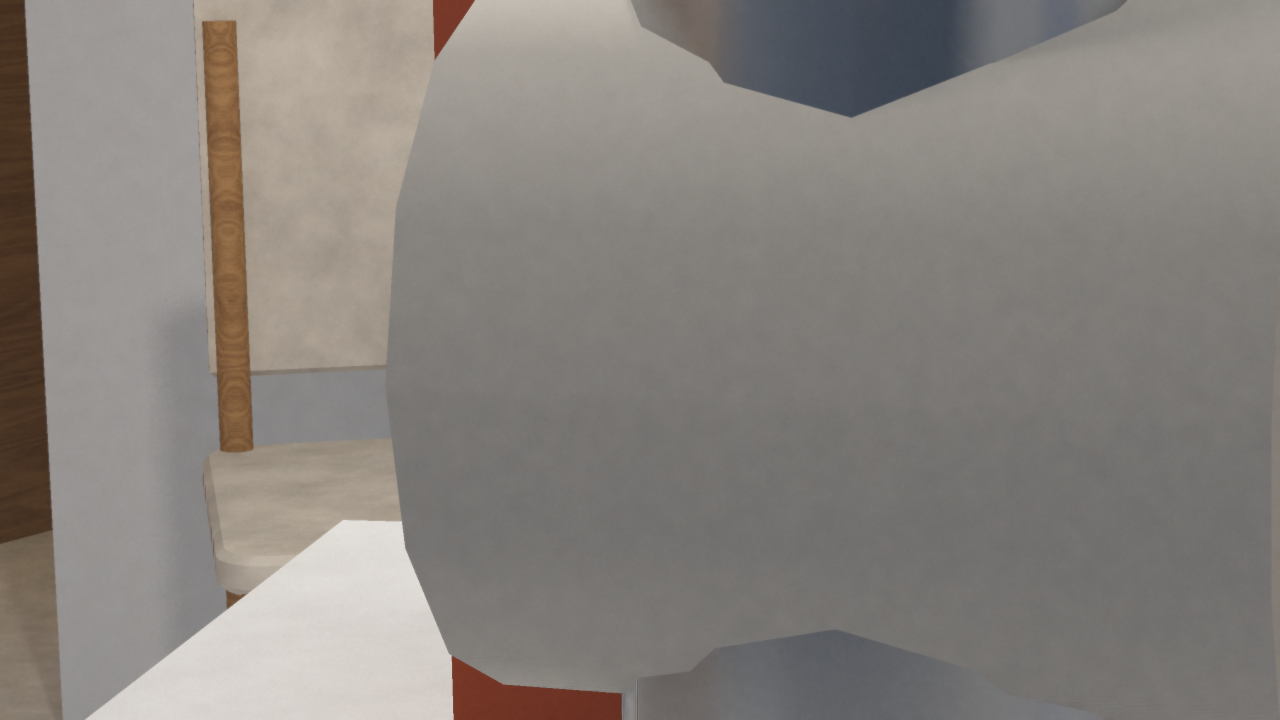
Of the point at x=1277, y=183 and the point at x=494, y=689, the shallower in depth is the point at x=1277, y=183.
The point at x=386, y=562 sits 798 millimetres from the camera.
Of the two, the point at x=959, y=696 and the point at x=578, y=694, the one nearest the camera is the point at x=959, y=696.
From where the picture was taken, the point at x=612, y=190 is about 297 millimetres away.
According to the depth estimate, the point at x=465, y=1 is 586 millimetres from the camera.
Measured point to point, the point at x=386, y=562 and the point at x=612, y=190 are 511 millimetres apart.
